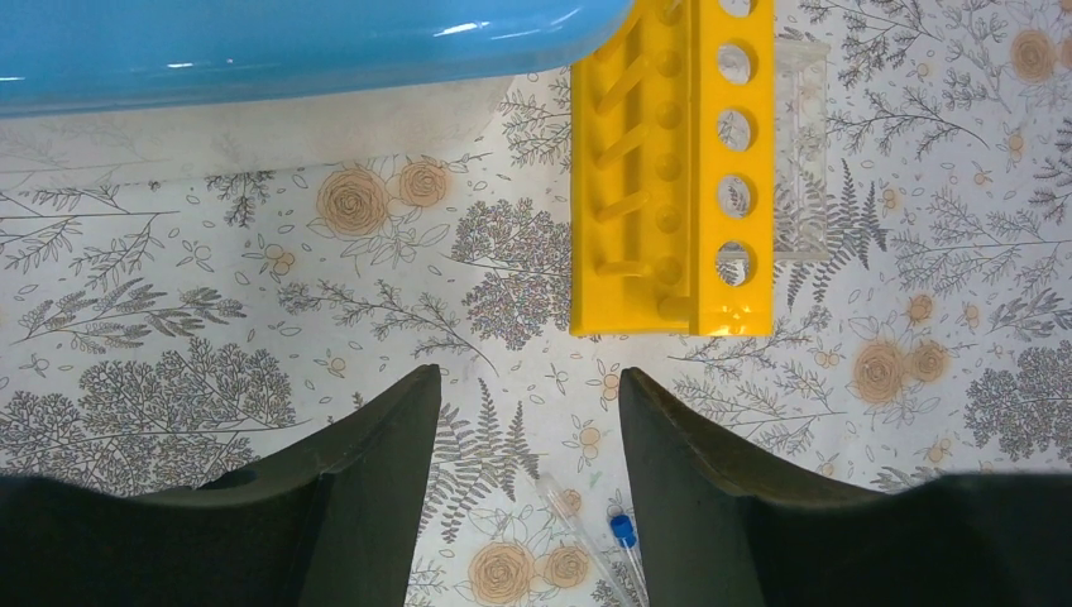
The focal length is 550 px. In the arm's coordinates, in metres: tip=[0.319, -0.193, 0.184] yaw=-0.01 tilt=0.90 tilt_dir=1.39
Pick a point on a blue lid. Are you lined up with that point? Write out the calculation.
Blue lid: at (99, 56)
Where the gripper would land if lowered vertically: (471, 342)
Error right in the image ≈ -0.102 m
Error up in the image ≈ 0.076 m
Image right, in the arm's axes = (cos(yaw), sin(yaw)) = (cos(-0.01), sin(-0.01)) = (1.000, -0.010)
Image up, in the arm's axes = (-sin(yaw), cos(yaw)) = (0.010, 1.000)
Move = error right * image right + error up * image up = -0.102 * (1.000, -0.010) + 0.076 * (0.010, 1.000) = (-0.101, 0.077) m
Target = tip + move = (0.319, -0.193) + (-0.101, 0.077) = (0.218, -0.116) m
Distance to move = sqrt((-0.101)^2 + 0.077^2) = 0.127 m
Lined up (within 0.02 m)? 0.127 >= 0.02, so no
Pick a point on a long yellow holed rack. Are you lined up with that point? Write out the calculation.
Long yellow holed rack: at (652, 94)
Where the gripper would land if lowered vertically: (471, 342)
Error right in the image ≈ 0.107 m
Error up in the image ≈ 0.151 m
Image right, in the arm's axes = (cos(yaw), sin(yaw)) = (cos(-0.01), sin(-0.01)) = (1.000, -0.010)
Image up, in the arm's axes = (-sin(yaw), cos(yaw)) = (0.010, 1.000)
Move = error right * image right + error up * image up = 0.107 * (1.000, -0.010) + 0.151 * (0.010, 1.000) = (0.109, 0.150) m
Target = tip + move = (0.319, -0.193) + (0.109, 0.150) = (0.428, -0.043) m
Distance to move = sqrt(0.109^2 + 0.150^2) = 0.185 m
Lined up (within 0.02 m)? 0.185 >= 0.02, so no
